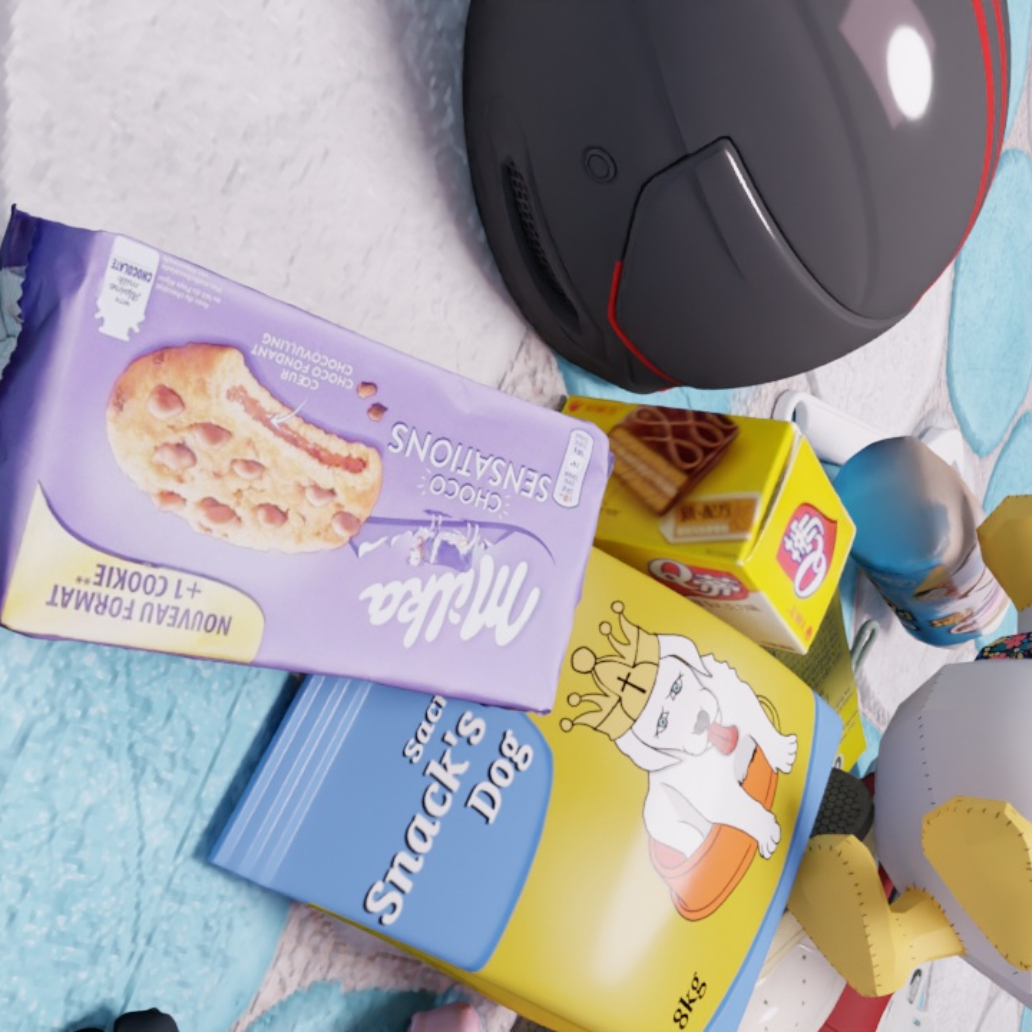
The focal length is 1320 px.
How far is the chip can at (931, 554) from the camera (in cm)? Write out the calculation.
Edge pixels: (889, 438), (950, 646)
Real size across the line of sight ≈ 12.7 cm
Size in the image = sqrt((950 - 889)^2 + (646 - 438)^2) = 217 px
Depth = focal length * real size / size in the image = 1320 * 12.7 / 217 = 77.3 cm
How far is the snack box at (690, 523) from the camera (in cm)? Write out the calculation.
Edge pixels: (562, 405), (842, 574)
Real size across the line of sight ≈ 13.0 cm
Size in the image = sqrt((842 - 562)^2 + (574 - 405)^2) = 327 px
Depth = focal length * real size / size in the image = 1320 * 13.0 / 327 = 52.5 cm
